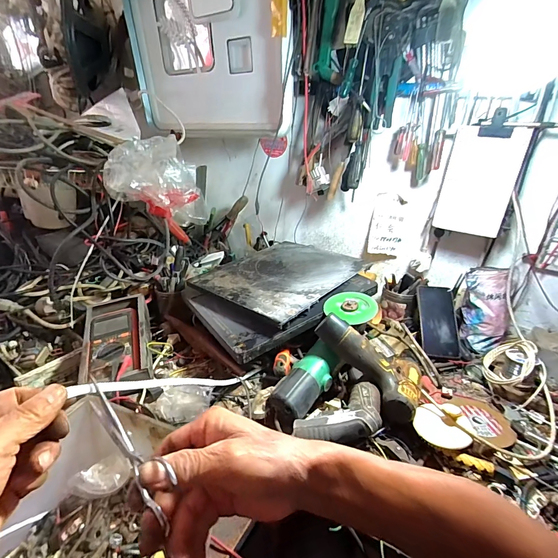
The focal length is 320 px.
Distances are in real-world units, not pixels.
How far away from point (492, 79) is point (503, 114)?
0.139 metres

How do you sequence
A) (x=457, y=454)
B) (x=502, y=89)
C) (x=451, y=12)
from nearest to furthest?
(x=457, y=454) < (x=451, y=12) < (x=502, y=89)

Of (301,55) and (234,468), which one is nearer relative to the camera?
(234,468)

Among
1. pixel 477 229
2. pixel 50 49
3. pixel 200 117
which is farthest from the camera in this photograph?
pixel 50 49

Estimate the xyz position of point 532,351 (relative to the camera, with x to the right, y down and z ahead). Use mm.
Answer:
(470, 134, 590)

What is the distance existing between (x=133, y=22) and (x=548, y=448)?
1279 mm

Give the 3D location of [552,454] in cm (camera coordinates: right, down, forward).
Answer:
(41.2, 26.4, 47.9)

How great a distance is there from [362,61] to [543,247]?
0.589m

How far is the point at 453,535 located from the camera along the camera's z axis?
264 millimetres

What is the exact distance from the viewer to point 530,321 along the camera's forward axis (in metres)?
0.773

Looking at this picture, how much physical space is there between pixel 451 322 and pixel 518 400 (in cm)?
18.9

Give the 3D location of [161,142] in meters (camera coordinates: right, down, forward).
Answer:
(-0.292, -0.340, 0.790)

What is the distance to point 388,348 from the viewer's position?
2.200ft

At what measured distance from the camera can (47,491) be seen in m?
0.345

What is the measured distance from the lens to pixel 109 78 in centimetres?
97.0

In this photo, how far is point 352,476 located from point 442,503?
0.081 m

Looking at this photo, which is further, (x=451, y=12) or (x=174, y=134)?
(x=174, y=134)

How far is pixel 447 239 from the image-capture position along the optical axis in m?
0.755

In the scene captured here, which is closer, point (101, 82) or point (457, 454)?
point (457, 454)

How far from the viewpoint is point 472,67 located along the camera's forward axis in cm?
74.6

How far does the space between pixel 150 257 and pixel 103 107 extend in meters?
0.517

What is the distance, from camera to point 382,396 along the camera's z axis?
49.2 cm

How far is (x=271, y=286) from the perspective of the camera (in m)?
0.653
